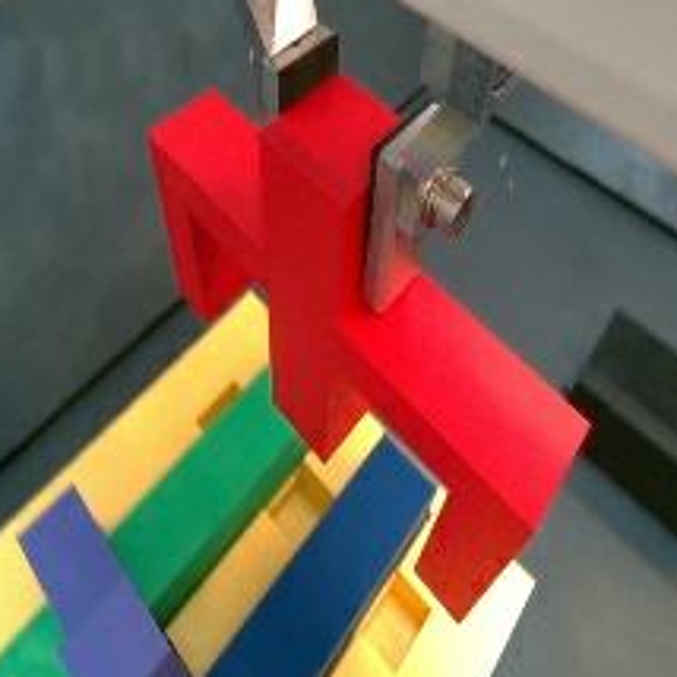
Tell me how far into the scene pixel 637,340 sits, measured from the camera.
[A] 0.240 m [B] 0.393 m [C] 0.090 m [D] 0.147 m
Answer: [B] 0.393 m
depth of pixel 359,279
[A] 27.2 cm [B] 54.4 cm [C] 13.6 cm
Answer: [C] 13.6 cm
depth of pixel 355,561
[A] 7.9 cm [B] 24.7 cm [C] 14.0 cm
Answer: [B] 24.7 cm
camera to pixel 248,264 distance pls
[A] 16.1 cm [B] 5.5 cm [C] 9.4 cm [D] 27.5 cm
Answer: [A] 16.1 cm
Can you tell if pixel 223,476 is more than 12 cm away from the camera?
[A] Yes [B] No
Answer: [A] Yes
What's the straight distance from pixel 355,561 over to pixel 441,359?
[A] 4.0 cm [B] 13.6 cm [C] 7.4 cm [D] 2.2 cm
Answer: [B] 13.6 cm
